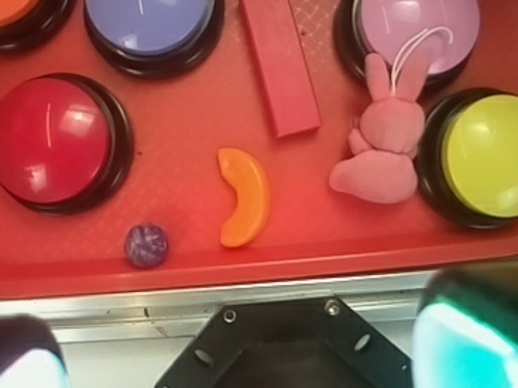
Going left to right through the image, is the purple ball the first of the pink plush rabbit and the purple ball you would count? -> yes
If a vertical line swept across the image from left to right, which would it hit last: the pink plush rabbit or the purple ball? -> the pink plush rabbit
